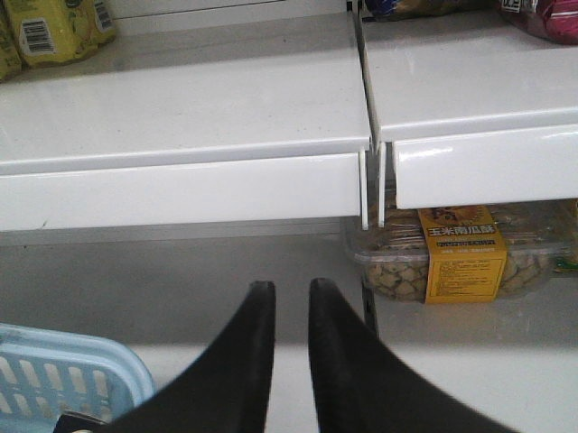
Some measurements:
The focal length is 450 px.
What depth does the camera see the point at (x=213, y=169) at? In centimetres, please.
20.5 centimetres

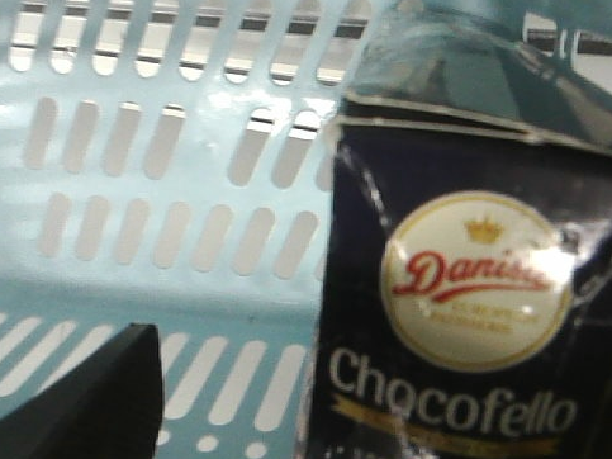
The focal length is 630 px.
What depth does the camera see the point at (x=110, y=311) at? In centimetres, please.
27.0 centimetres

